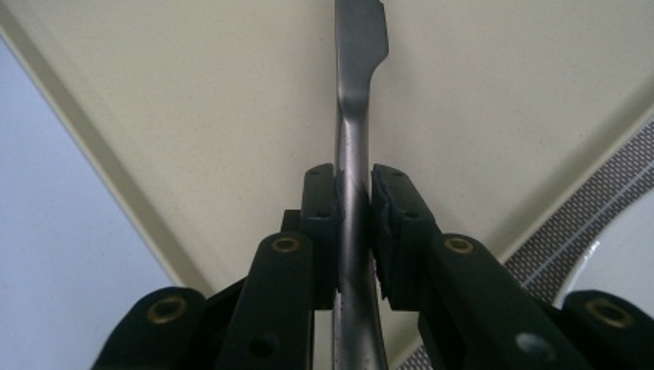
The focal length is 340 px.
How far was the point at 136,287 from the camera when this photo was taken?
0.481ft

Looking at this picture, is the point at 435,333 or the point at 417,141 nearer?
the point at 435,333

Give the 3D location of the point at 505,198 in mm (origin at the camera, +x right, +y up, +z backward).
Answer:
(75, -6, -140)

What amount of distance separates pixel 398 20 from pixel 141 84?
13.3 centimetres

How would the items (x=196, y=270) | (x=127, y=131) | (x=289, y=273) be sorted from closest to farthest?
(x=289, y=273), (x=196, y=270), (x=127, y=131)

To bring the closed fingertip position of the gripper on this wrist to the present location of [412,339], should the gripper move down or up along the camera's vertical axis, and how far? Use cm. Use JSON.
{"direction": "down", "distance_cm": 5.0}

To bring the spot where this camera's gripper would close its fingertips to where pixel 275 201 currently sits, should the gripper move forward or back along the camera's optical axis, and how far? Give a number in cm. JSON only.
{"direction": "forward", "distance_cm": 3.6}

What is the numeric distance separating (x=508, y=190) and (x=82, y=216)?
193 mm

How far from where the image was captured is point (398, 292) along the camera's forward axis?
77mm

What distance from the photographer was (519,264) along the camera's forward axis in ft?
0.44

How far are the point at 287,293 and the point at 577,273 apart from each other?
0.09m

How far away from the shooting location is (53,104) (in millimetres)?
161

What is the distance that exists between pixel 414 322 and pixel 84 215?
0.15 metres

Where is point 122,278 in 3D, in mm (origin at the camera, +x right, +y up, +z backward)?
(-91, -42, -148)

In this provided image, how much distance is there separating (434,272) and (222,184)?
0.363 ft

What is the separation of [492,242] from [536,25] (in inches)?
4.15

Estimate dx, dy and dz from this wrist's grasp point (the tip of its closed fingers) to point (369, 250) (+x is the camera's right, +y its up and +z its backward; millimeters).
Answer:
(3, -11, 21)

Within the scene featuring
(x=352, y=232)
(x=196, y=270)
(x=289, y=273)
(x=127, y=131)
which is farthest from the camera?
(x=127, y=131)

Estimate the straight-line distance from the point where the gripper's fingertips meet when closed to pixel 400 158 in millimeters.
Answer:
46

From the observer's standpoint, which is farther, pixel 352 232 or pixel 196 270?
pixel 196 270

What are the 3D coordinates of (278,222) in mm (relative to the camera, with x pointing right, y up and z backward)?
(-21, -17, -146)

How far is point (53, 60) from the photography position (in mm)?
177

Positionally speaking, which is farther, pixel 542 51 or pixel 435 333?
pixel 542 51

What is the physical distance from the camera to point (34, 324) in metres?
0.15

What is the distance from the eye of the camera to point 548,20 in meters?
0.16

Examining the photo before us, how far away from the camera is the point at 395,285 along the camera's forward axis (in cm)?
7.7

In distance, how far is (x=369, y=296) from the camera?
87 millimetres
